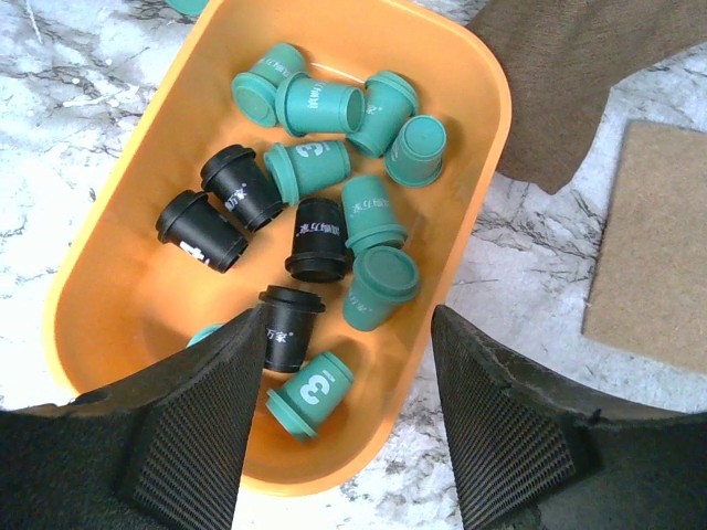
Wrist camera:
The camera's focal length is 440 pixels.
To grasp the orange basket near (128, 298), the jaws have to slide left.
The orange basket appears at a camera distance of 24.0cm.
